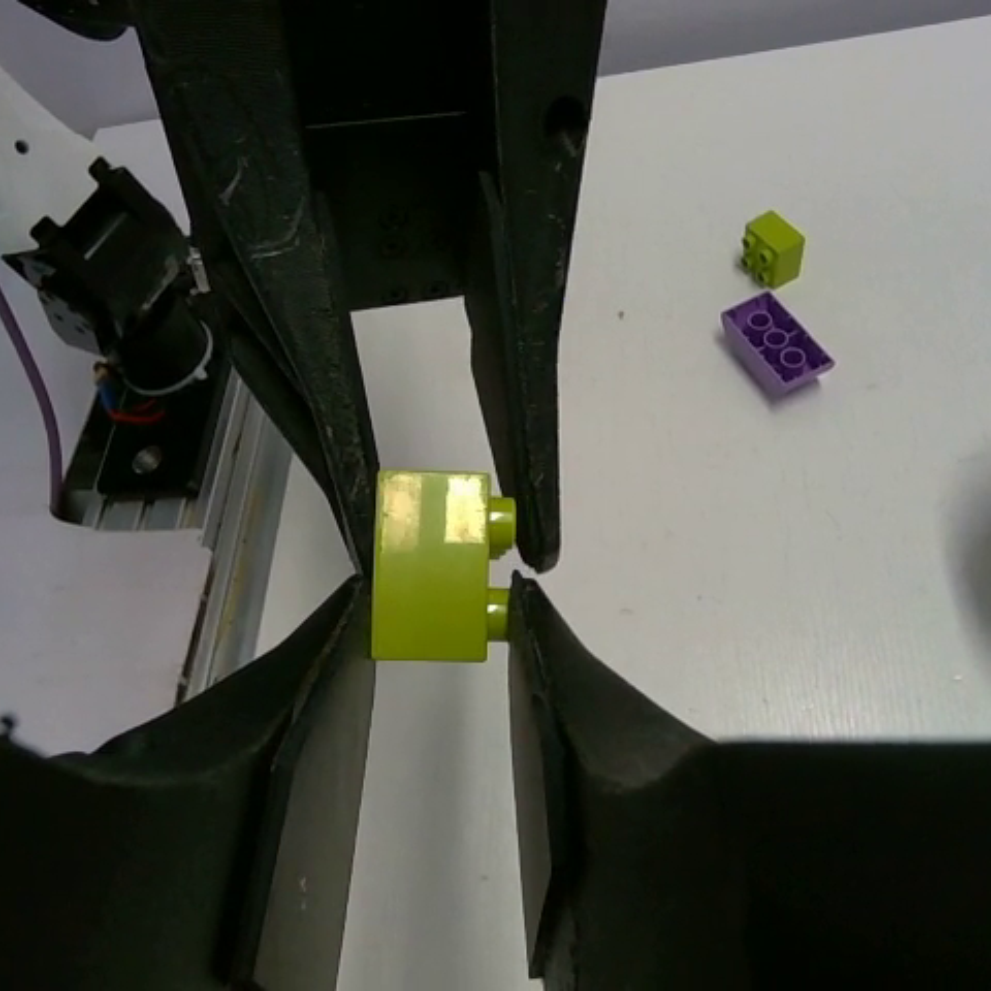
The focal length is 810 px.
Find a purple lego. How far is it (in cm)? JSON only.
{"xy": [771, 341], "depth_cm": 46.2}
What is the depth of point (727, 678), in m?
0.39
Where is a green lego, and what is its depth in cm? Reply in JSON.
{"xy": [775, 246], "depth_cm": 47.3}
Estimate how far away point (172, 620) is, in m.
0.47
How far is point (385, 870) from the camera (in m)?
0.38
